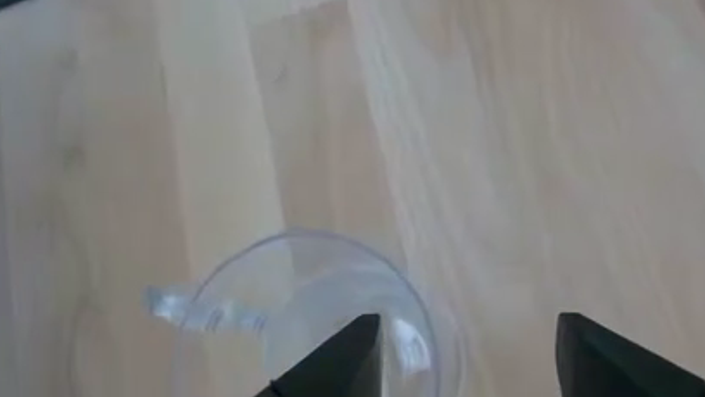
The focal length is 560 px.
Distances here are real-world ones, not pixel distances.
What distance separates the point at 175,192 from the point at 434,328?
0.441ft

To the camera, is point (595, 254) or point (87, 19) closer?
point (595, 254)

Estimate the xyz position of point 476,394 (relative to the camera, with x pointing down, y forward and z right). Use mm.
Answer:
(74, 201, 46)

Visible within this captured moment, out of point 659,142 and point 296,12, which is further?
point 296,12

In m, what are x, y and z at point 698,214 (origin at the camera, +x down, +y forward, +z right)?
(0.006, 0.192, 0.128)

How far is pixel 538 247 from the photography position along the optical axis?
0.21 metres

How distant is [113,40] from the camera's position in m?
0.30

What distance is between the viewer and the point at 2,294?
0.28 m

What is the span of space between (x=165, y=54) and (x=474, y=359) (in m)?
0.20

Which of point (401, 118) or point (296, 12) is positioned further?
point (296, 12)

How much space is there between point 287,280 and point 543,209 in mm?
108

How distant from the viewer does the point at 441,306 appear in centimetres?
21.4

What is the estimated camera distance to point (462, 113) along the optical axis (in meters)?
0.23

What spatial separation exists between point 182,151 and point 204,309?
2.96 inches

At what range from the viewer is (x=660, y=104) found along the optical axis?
20.7 cm

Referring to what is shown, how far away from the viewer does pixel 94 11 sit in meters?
0.31

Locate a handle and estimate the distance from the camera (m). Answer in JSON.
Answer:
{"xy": [177, 308], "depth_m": 0.250}

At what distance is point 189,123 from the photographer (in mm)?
273
